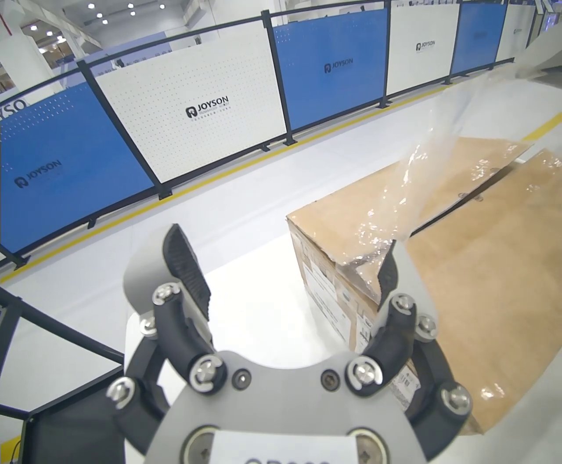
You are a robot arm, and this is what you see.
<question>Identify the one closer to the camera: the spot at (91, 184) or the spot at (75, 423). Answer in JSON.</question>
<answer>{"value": "spot at (75, 423)"}</answer>
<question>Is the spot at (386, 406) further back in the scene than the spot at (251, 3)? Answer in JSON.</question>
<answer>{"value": false}</answer>
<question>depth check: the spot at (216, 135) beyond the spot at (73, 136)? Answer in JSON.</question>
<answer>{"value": true}</answer>
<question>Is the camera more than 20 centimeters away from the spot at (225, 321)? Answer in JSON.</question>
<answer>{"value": true}</answer>
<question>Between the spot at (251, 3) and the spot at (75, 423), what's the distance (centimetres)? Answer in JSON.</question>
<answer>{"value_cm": 527}</answer>
